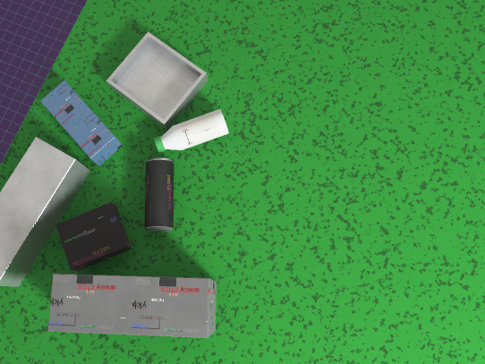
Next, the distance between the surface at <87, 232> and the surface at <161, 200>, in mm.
~148 mm

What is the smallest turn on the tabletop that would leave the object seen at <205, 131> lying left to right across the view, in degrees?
~20 deg

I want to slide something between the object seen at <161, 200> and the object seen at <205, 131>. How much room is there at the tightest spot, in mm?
~17 mm

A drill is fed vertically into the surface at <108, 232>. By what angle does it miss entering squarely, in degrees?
~0 deg

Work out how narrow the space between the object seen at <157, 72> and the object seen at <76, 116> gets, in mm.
~60 mm

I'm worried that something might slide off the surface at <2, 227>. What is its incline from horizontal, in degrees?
~0 deg

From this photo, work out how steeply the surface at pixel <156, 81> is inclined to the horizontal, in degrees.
~0 deg

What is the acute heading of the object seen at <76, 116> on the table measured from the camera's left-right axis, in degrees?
~47 deg

